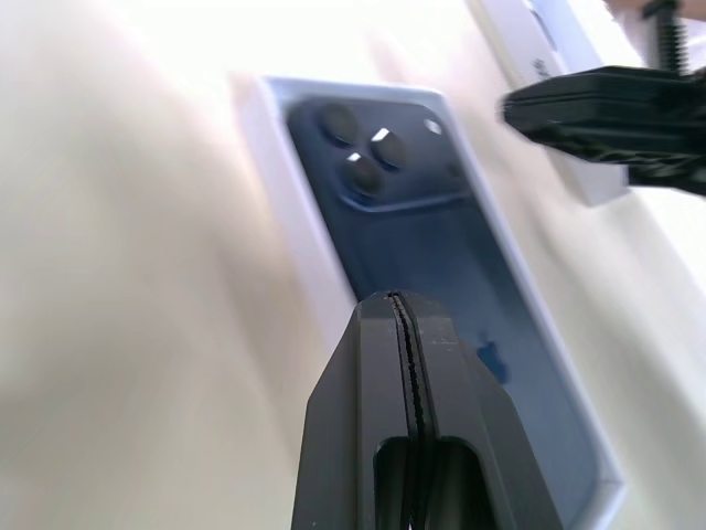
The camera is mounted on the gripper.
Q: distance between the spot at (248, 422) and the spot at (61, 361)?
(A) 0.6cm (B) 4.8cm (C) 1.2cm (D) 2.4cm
(B)

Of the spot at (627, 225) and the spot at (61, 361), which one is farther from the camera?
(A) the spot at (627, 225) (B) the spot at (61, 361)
(A)

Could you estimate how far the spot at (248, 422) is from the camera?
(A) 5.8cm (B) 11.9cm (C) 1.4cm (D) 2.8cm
(B)

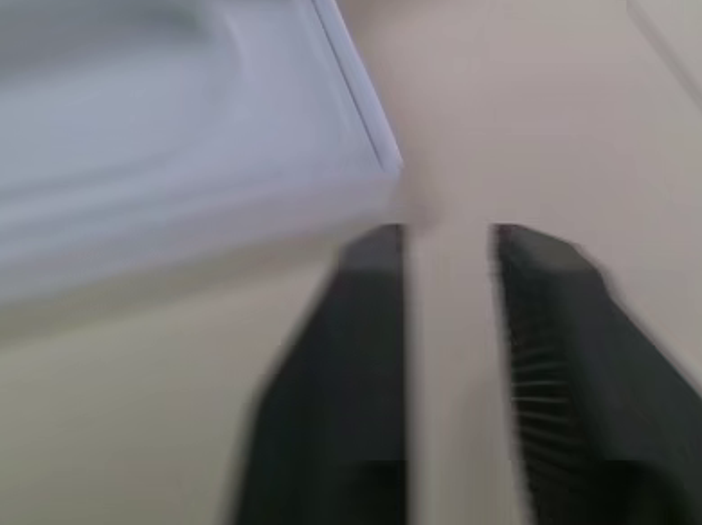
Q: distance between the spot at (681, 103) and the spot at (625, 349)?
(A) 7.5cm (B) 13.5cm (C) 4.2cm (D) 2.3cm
(B)

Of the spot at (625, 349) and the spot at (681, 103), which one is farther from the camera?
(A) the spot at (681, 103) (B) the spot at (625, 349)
(A)

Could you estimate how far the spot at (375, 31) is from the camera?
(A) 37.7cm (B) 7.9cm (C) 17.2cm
(C)

